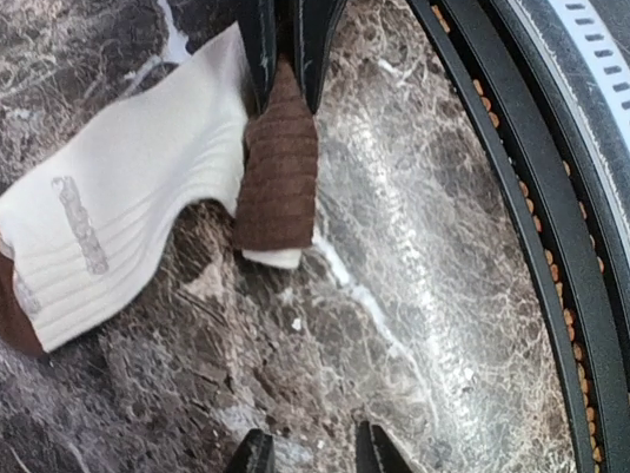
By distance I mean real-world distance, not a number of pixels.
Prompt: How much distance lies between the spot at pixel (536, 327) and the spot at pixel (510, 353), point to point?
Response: 0.7 inches

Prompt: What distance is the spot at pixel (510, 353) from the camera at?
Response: 5.9 inches

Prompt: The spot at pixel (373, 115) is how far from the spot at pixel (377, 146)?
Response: 0.6 inches

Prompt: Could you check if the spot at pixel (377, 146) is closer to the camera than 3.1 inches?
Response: No

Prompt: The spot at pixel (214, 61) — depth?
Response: 6.0 inches

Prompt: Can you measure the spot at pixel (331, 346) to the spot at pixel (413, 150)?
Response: 3.3 inches

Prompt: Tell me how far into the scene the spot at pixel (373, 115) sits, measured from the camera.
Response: 6.3 inches

